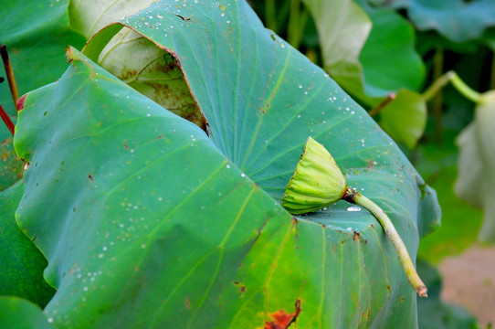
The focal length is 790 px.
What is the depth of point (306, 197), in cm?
87.1
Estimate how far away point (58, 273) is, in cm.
76.5
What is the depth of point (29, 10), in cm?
106.0
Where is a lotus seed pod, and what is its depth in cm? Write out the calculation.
Position in the image: (314, 181)
Endpoints: (300, 213), (326, 150)
Span in the image = sqrt((326 - 300)^2 + (213 - 150)^2) = 68 px
Actual span ≈ 7.5 cm
Depth = focal length * actual span / span in the image = 790 * 7.5 / 68 = 87.1 cm
